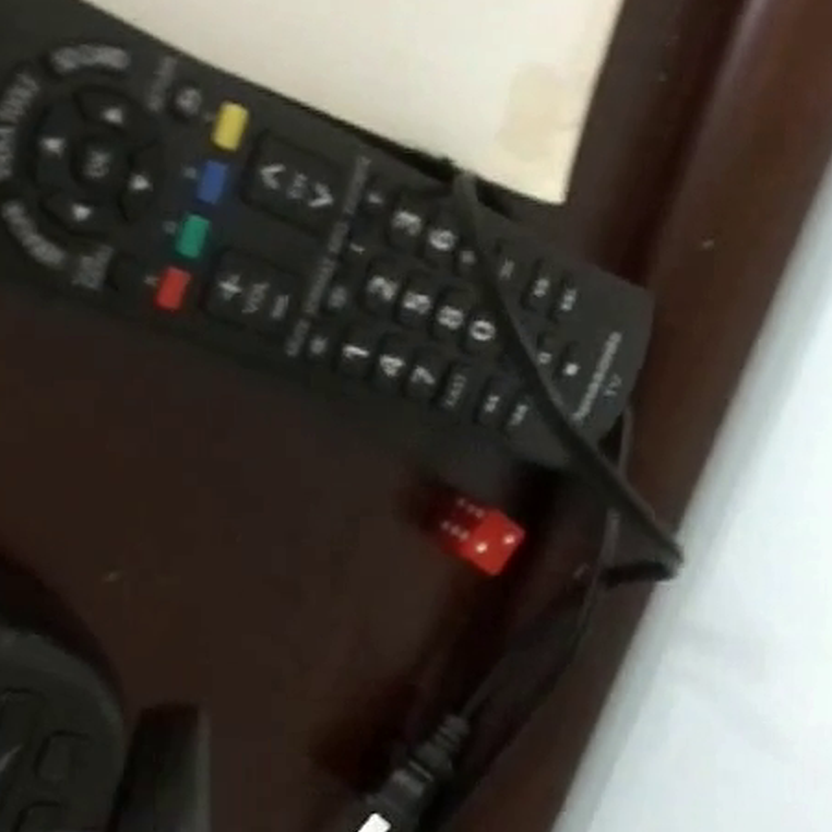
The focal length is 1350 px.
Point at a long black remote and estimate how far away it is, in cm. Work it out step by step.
Pixel: (34, 141)
Edge pixels: (160, 323), (263, 90)
Size in the image = sqrt((263 - 160)^2 + (323 - 90)^2) = 255 px
True size ≈ 4.8 cm
Distance from the camera = focal length * true size / size in the image = 1350 * 4.8 / 255 = 25.4 cm
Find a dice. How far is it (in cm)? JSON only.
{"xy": [476, 528], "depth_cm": 36.7}
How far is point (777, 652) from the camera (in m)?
0.401
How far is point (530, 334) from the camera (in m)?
0.323
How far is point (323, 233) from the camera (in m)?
0.280
